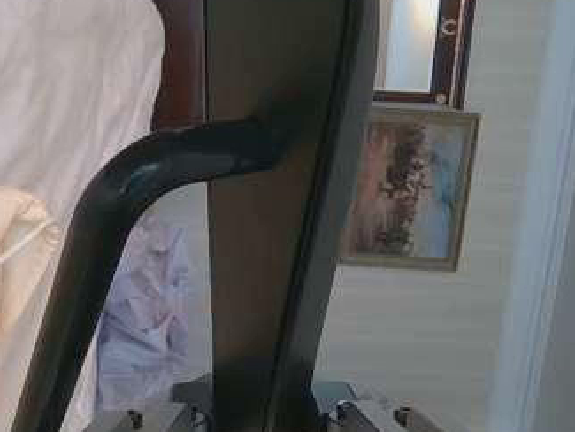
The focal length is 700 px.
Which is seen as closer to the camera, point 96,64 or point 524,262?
point 96,64

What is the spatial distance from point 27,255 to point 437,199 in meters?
3.207

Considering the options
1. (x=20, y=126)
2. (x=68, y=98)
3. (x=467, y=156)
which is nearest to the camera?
(x=20, y=126)

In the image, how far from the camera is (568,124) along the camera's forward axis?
140.60 inches

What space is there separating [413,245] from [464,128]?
0.632m

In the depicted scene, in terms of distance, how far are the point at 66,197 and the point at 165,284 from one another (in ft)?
1.316

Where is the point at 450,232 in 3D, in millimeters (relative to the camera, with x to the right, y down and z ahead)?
(821, 89, 3654)

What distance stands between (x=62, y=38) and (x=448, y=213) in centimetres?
315.8

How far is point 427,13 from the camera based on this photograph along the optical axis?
3331 millimetres

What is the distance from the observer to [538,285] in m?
3.779

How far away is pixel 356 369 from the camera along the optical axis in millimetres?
3818

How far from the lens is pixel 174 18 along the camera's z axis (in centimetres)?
281.7

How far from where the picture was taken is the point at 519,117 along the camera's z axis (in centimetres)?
354.4

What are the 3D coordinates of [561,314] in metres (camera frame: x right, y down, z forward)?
(1.377, 0.500, 3.657)

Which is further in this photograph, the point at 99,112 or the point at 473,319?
the point at 473,319

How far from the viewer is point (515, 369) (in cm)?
389.5

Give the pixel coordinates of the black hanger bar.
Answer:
[269,158]

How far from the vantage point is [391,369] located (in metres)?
3.839
